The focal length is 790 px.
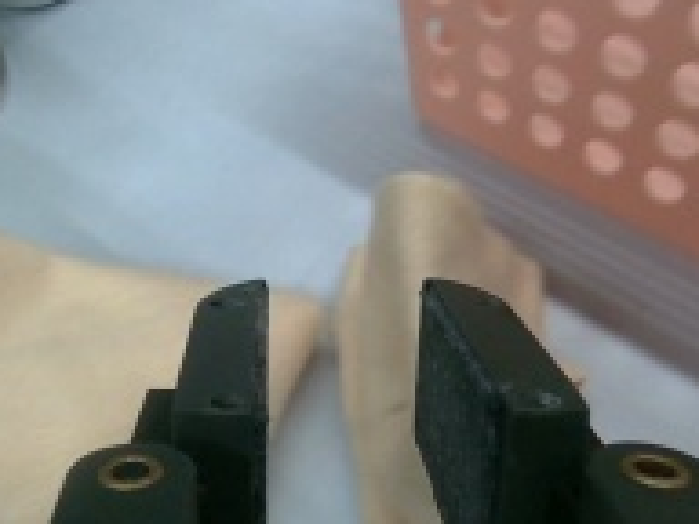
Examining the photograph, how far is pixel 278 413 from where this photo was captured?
0.590 ft

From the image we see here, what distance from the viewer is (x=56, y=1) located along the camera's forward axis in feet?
0.94

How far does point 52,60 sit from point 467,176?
15.1 centimetres

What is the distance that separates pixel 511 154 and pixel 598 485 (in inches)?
5.92

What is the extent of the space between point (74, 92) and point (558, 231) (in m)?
0.16

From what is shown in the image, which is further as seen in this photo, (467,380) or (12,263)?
(12,263)

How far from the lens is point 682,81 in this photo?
0.518ft

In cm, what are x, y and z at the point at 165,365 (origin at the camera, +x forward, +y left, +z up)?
(16.9, 4.0, -2.3)

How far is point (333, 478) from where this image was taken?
0.581ft

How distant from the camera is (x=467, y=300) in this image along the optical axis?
0.315 ft

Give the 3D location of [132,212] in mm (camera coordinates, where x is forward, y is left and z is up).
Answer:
(228, 64, 14)

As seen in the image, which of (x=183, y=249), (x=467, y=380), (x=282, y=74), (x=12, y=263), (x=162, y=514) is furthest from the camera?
(x=282, y=74)

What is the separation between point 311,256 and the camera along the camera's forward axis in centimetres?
21.2

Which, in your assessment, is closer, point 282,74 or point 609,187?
point 609,187

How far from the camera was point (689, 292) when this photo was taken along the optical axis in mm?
193

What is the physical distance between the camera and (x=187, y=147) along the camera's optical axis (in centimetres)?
23.9

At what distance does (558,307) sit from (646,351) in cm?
2.2
